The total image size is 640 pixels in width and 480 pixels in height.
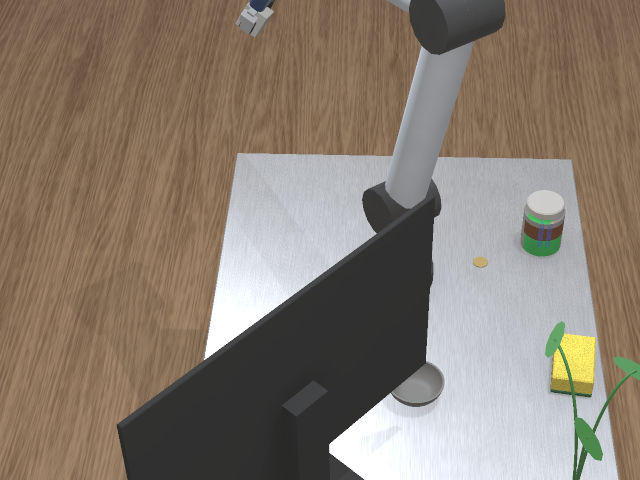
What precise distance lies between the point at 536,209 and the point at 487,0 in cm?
53.8

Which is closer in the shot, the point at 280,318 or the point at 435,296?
the point at 280,318

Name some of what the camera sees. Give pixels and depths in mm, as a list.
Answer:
- bowl (421, 387): 1894 mm

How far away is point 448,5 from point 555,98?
1.963m

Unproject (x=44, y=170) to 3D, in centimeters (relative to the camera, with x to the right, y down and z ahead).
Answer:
(-72.1, -18.2, 327.9)

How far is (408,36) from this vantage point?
370.8 cm

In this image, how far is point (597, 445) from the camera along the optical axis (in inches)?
57.56

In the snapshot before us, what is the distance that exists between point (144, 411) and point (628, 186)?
2135mm

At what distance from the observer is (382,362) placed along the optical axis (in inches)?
65.50

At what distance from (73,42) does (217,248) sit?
1.025m

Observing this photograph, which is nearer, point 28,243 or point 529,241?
point 529,241

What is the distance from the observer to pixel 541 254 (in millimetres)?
2094

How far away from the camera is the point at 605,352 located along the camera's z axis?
9.103 feet

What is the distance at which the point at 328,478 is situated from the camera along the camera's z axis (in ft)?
5.407

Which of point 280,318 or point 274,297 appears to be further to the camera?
point 274,297

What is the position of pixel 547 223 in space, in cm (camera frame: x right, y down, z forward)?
(37.2, -2.7, 204.8)

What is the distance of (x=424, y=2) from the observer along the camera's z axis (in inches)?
62.70

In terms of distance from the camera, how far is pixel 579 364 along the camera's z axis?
188.0cm
